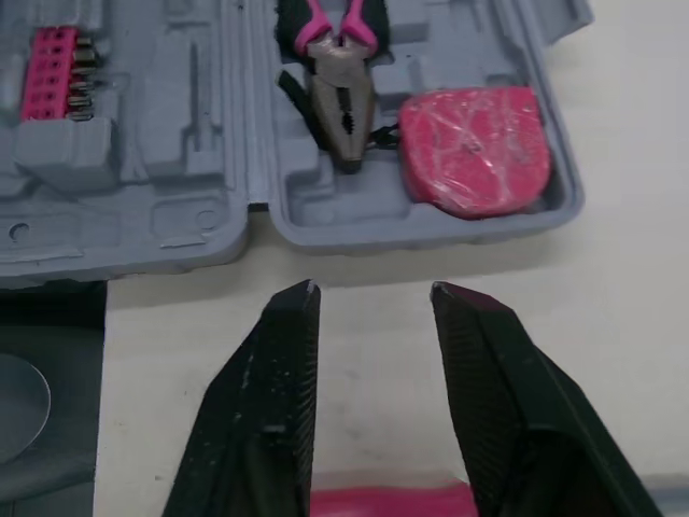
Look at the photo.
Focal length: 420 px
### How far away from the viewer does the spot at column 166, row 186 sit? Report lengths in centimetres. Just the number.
16.5

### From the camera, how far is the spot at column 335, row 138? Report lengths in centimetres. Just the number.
16.7

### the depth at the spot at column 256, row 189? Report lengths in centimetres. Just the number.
15.3

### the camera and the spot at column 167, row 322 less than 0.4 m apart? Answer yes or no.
yes

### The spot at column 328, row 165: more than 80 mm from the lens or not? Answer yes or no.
yes

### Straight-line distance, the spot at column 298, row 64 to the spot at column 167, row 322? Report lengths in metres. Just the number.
0.118

